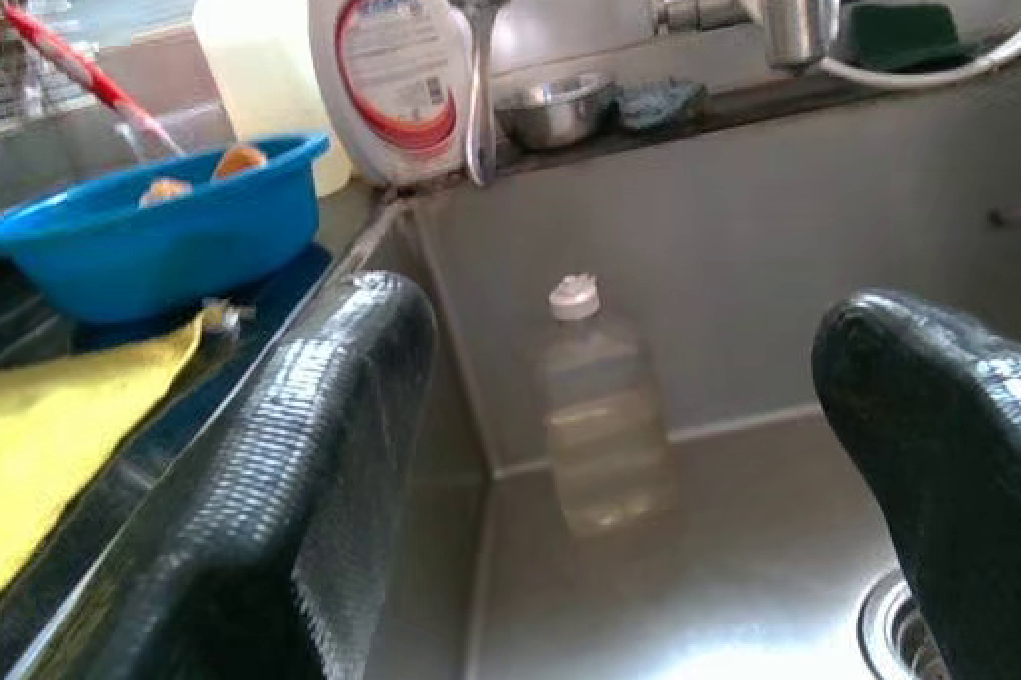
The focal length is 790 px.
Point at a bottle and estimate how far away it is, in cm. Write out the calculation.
Location: (603, 421)
Edges: (545, 413), (656, 389)
Apparent size = √((656 − 545)² + (413 − 389)²) = 114 px
True size ≈ 7.2 cm
Depth = focal length × true size ÷ apparent size = 790 × 7.2 ÷ 114 = 49.9 cm
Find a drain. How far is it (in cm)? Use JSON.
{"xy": [899, 645], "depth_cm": 39.4}
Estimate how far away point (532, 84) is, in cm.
54.1
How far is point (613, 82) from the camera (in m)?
0.529
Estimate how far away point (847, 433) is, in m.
0.100
